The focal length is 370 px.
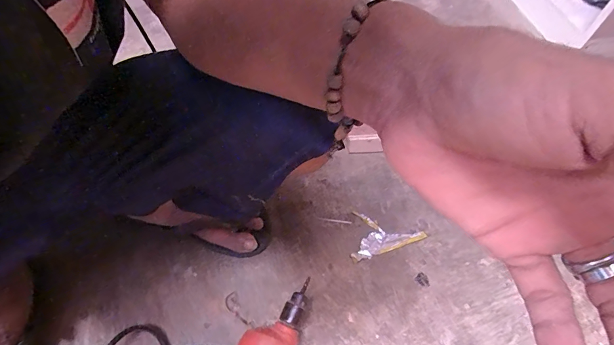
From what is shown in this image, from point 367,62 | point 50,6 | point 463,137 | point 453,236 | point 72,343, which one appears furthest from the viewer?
point 453,236

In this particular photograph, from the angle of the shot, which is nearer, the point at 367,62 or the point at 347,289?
the point at 367,62

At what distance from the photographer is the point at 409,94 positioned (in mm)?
144

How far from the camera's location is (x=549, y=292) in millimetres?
152

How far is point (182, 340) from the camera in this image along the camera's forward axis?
0.54 metres

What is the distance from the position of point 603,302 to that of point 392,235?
0.51 metres

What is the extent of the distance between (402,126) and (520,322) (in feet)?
1.87

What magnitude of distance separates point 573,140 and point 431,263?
567 millimetres

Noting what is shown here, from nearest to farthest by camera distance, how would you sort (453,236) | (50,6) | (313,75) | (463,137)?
(463,137)
(313,75)
(50,6)
(453,236)

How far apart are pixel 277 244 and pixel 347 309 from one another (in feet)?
0.52

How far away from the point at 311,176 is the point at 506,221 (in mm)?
569

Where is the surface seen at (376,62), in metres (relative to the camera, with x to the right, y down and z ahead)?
(0.030, -0.048, 0.160)

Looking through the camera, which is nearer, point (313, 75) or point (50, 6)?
point (313, 75)

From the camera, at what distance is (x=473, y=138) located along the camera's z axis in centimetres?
12.6

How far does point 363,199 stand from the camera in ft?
2.27

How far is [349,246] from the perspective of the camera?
64.0 centimetres

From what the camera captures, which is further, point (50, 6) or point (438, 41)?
point (50, 6)

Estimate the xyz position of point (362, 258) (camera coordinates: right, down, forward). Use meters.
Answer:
(0.095, 0.149, 0.629)

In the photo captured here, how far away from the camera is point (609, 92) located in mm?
95

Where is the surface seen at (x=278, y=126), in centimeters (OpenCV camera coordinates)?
(-2.3, -3.8, 30.0)

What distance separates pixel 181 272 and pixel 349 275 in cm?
28.0

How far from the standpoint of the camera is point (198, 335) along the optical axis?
0.55m

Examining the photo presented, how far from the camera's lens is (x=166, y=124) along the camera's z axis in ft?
1.12
